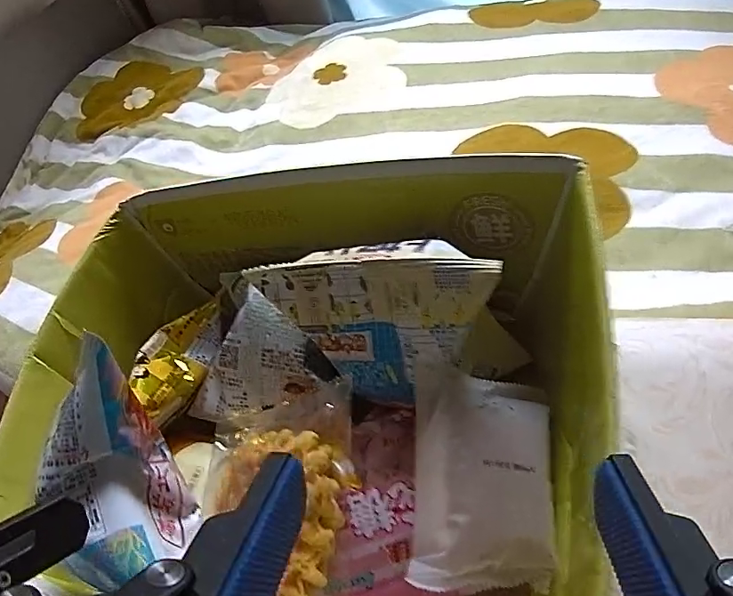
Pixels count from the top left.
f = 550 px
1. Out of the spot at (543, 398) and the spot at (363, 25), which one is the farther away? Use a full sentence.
Of the spot at (543, 398) and the spot at (363, 25), the more distant from the viewpoint is the spot at (363, 25).
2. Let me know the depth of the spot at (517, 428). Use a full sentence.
The spot at (517, 428) is at a depth of 0.234m.
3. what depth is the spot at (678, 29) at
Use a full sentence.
Relative to the camera, the spot at (678, 29) sits at a depth of 0.777m.
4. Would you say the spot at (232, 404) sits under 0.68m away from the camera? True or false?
true
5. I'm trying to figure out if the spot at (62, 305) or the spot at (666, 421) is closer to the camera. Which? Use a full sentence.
Of the two, the spot at (62, 305) and the spot at (666, 421), the one nearest the camera is the spot at (666, 421).
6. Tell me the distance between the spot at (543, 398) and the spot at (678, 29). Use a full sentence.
The straight-line distance between the spot at (543, 398) and the spot at (678, 29) is 0.875m.
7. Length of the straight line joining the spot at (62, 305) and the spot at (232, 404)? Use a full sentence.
Between the spot at (62, 305) and the spot at (232, 404), the distance is 0.131m.
